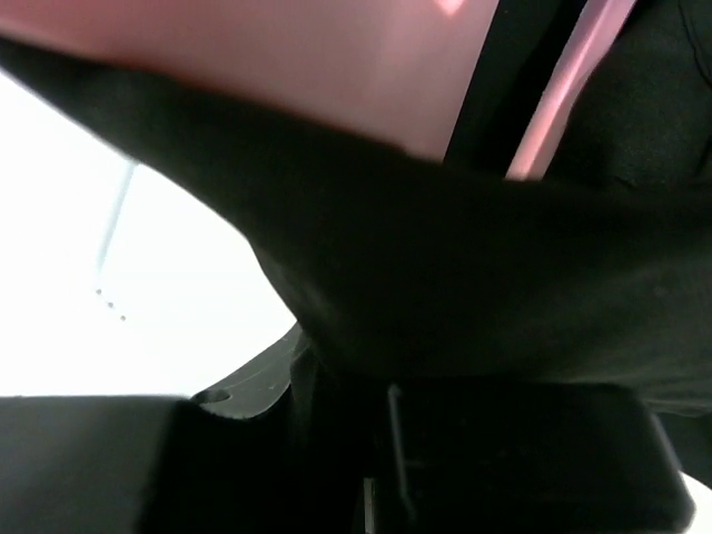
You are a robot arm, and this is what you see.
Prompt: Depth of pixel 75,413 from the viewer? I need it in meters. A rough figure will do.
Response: 0.03m

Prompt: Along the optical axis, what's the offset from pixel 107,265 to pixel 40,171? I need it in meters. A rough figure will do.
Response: -0.10m

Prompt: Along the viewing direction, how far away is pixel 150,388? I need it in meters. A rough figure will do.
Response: 0.59m

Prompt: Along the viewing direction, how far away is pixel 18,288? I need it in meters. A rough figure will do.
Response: 0.56m

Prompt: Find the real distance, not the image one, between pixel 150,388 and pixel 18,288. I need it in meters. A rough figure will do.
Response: 0.21m

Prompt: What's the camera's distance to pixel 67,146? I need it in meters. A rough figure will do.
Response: 0.49m

